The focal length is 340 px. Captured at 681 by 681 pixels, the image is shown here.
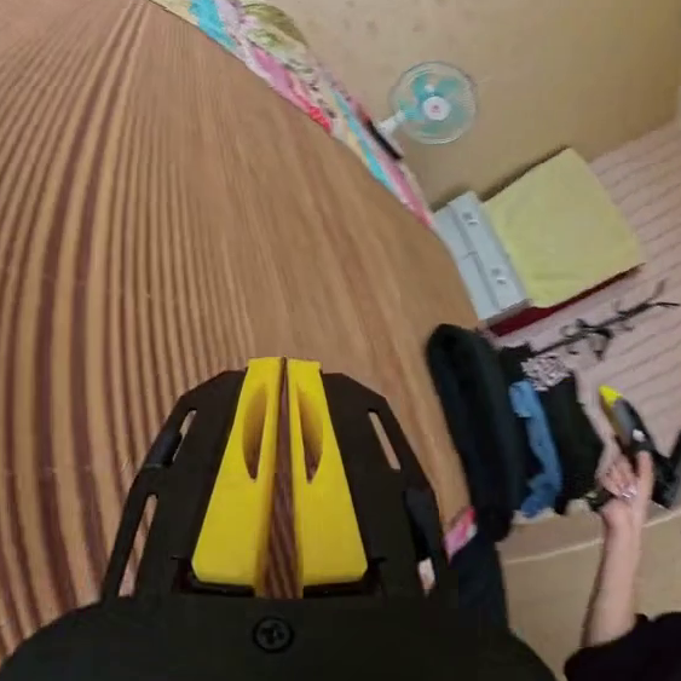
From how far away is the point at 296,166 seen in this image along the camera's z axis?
1.400 ft

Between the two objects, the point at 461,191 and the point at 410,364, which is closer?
the point at 410,364

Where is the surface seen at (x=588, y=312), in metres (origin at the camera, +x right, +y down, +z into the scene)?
(1.724, -0.220, 2.057)

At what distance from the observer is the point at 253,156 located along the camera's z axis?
1.075 feet

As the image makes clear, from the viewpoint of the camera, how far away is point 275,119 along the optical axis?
45.3 centimetres

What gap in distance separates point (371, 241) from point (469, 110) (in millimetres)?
1136

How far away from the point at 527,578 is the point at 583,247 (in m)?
1.943

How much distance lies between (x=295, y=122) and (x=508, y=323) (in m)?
2.107

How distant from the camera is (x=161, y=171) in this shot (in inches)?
7.70

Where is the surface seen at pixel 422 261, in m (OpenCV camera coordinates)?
(0.201, -0.190, 0.814)

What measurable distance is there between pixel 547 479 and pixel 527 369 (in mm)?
221

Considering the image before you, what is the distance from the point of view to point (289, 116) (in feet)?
1.722

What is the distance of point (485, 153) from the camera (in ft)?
6.234

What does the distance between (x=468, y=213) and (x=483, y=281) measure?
19.29 inches

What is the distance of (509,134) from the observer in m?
1.781

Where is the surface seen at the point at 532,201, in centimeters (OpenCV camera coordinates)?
(132.2, -94.7, 206.1)

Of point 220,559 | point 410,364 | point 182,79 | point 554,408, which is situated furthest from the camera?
point 554,408

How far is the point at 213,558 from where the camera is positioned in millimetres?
57

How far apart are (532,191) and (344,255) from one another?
231.1 cm

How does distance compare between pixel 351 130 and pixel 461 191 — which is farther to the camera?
pixel 461 191

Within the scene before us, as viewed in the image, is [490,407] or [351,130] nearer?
[490,407]

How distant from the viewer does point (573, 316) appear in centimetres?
210.4

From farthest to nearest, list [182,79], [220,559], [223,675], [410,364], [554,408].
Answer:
[554,408] → [410,364] → [182,79] → [220,559] → [223,675]
